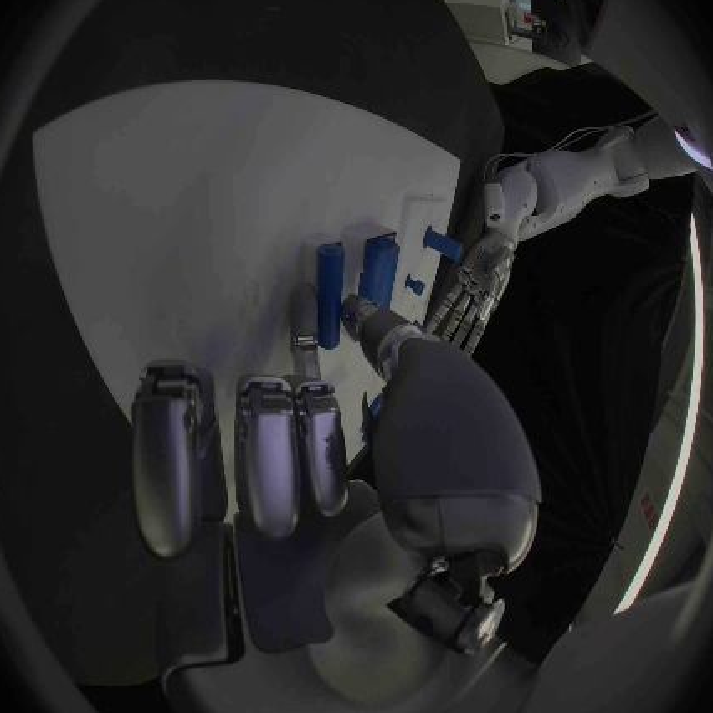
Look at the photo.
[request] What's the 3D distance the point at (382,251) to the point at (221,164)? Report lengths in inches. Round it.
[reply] 4
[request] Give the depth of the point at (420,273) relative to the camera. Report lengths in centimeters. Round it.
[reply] 27
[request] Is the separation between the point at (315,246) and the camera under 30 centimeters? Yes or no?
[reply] yes
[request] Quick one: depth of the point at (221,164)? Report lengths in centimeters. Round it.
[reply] 7
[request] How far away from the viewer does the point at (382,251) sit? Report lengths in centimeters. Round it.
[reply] 14
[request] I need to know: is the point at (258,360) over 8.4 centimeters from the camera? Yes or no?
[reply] yes
